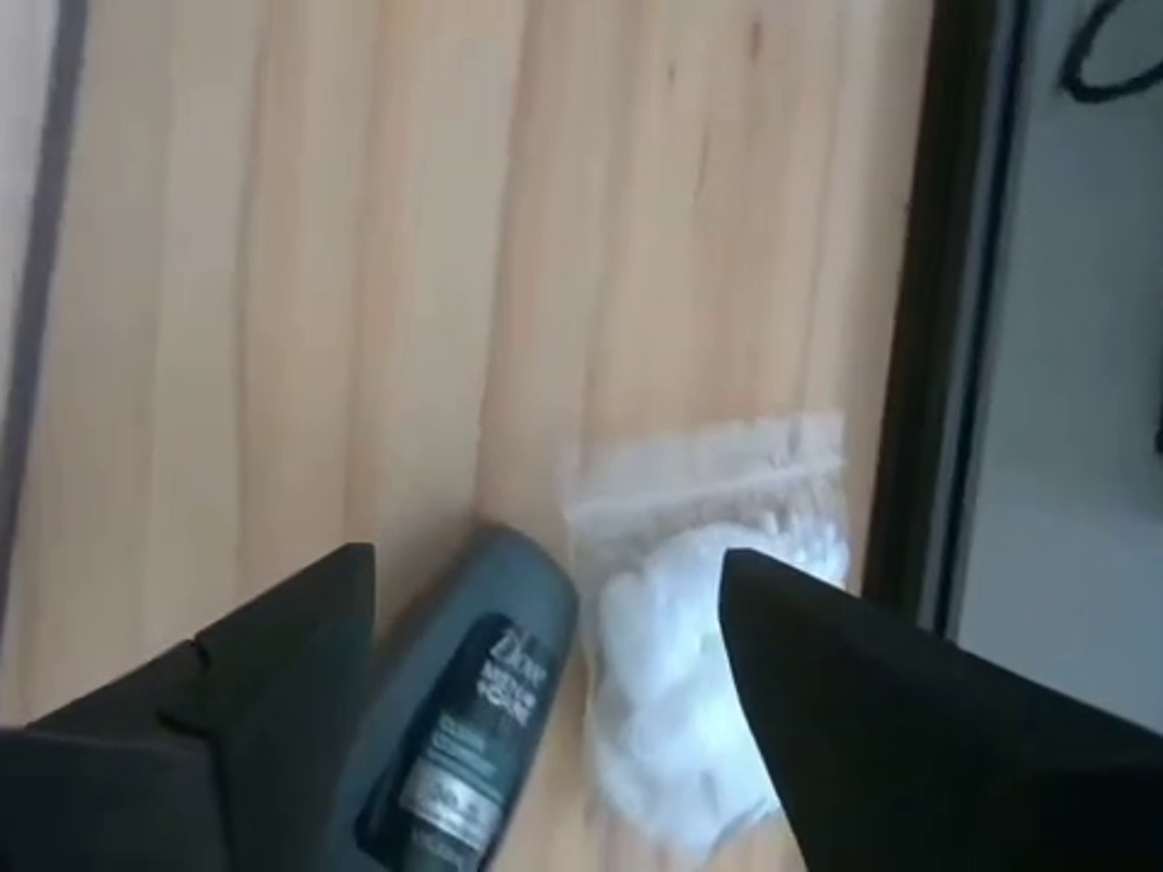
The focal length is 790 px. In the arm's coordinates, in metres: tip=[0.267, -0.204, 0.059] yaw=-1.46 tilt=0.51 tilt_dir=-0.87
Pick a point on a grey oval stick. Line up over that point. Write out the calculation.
Grey oval stick: pixel (461, 703)
Where the gripper would land: (401, 500)
Gap right in the picture ≈ 0.003 m
Gap up in the picture ≈ -0.037 m
Picture right, in the arm's axes = (cos(yaw), sin(yaw)) = (cos(-1.46), sin(-1.46)) = (0.111, -0.994)
Picture up, in the arm's axes = (-sin(yaw), cos(yaw)) = (0.994, 0.111)
Move = gap right × picture right + gap up × picture up = 0.003 × (0.111, -0.994) + (-0.037) × (0.994, 0.111) = (-0.036, -0.007) m
Goal = tip + move = (0.267, -0.204) + (-0.036, -0.007) = (0.231, -0.211) m
Length of the move = √((-0.036)² + (-0.007)²) = 0.037 m
Lined up before moving (within 0.02 m)? 0.037 ≥ 0.02, so no
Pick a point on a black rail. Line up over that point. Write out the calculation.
Black rail: pixel (960, 364)
Where the gripper would land: (401, 500)
Gap right in the picture ≈ 0.159 m
Gap up in the picture ≈ 0.031 m
Picture right, in the arm's axes = (cos(yaw), sin(yaw)) = (cos(-1.46), sin(-1.46)) = (0.111, -0.994)
Picture up, in the arm's axes = (-sin(yaw), cos(yaw)) = (0.994, 0.111)
Move = gap right × picture right + gap up × picture up = 0.159 × (0.111, -0.994) + 0.031 × (0.994, 0.111) = (0.048, -0.155) m
Goal = tip + move = (0.267, -0.204) + (0.048, -0.155) = (0.315, -0.359) m
Length of the move = √(0.048² + (-0.155)²) = 0.162 m
Lined up before moving (within 0.02 m)? 0.162 ≥ 0.02, so no
